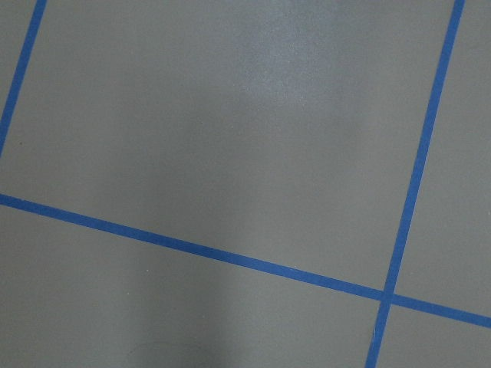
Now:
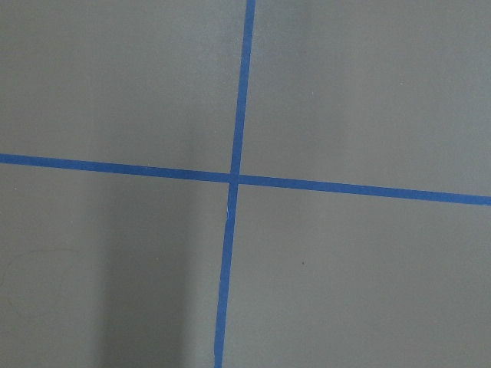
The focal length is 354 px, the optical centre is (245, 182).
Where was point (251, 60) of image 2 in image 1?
[426, 164]
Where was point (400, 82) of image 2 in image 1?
out of view
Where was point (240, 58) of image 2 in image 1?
[414, 161]
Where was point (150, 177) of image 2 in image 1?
[295, 281]
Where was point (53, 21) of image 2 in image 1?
[210, 86]
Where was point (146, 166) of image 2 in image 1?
[292, 268]
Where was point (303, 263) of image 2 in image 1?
out of view
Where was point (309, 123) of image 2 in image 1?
[480, 248]
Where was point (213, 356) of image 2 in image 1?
out of view
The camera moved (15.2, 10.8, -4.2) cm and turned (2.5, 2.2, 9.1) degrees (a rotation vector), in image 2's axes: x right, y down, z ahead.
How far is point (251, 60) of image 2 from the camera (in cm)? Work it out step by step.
In image 1: (426, 164)
Lens distortion: small
Without the rotation = (426, 164) rotated by (-2.5, -2.2, -9.1) degrees = (405, 153)
Disparity in x = 405 − 251 = 154 px
Pixels from centre = 405 − 245 = 160 px
Depth = (focal length × move right − pixels from centre × move ahead) / disparity = (354 × 15.2 − 160 × (-4.2)) / 154 = (5380.8 − (-672)) / 154 = 6052.8 / 154 = 39.3 cm
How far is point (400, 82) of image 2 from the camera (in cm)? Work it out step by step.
In image 1: out of view, so can't triangulate
Depth ≈ 39.8 cm
